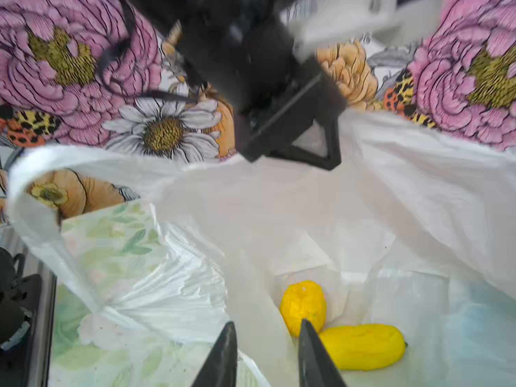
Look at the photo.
The z-distance from the camera to the yellow oblong fruit at (367, 347) is 282 mm.
Relative to the jaws, the side-to-side position of the yellow oblong fruit at (367, 347) is 119 mm to the right.
In the wrist camera frame, the gripper points at the yellow oblong fruit at (367, 347) by going down.
